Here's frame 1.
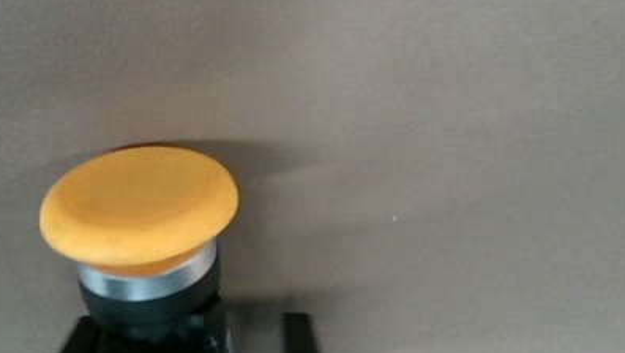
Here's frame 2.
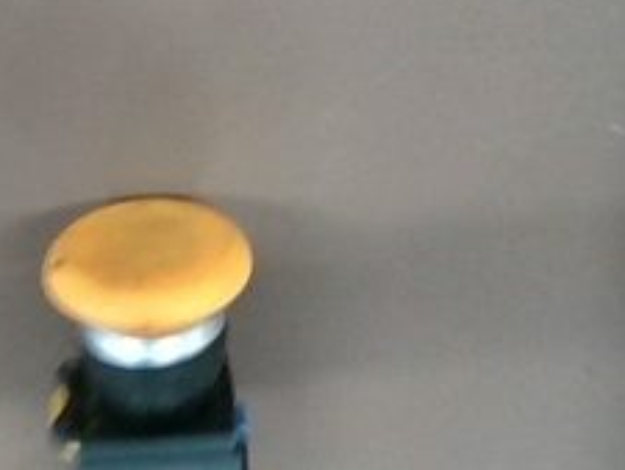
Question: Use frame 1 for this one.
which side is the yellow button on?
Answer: left

